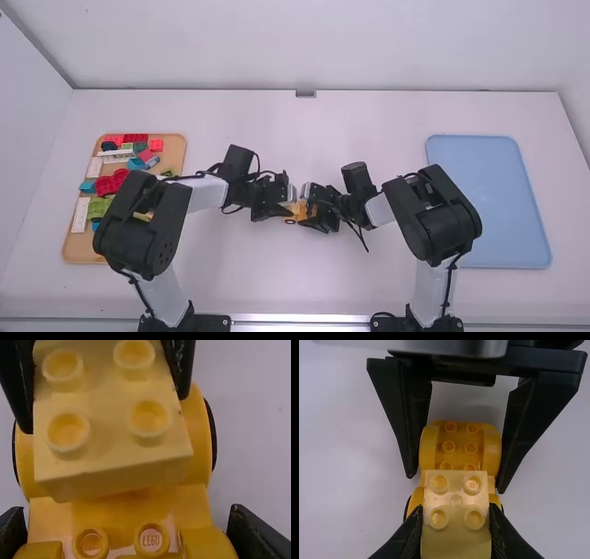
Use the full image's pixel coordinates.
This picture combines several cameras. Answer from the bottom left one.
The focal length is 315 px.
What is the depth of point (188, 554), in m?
0.07
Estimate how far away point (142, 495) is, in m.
0.09
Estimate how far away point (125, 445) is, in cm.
7.0
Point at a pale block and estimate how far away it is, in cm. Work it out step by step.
Position in the image: (110, 406)
Edge pixels: (34, 424), (178, 400)
Size in pixels = √((178 - 34)² + (424 - 400)²) = 146 px
Real size ≈ 3.4 cm
Distance = focal length · real size / size in pixels = 315 · 3.4 / 146 = 7.3 cm
